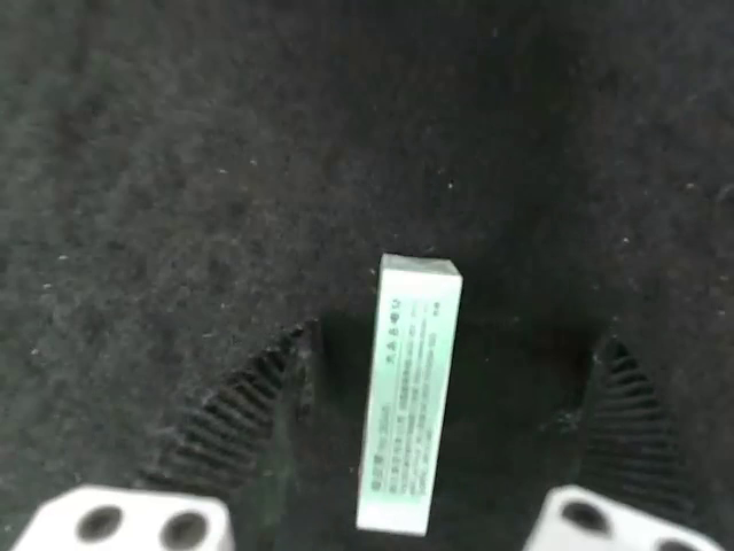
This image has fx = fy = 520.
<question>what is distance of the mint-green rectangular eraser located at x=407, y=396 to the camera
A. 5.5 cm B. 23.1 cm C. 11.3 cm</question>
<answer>C</answer>
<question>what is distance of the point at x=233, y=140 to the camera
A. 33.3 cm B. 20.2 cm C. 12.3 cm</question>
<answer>C</answer>
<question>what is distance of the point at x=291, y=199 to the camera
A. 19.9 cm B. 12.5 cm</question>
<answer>B</answer>
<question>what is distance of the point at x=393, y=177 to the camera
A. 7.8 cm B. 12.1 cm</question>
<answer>B</answer>
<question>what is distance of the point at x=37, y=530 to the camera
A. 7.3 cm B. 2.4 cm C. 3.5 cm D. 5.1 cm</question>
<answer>A</answer>
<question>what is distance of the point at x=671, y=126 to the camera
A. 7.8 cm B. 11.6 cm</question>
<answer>B</answer>
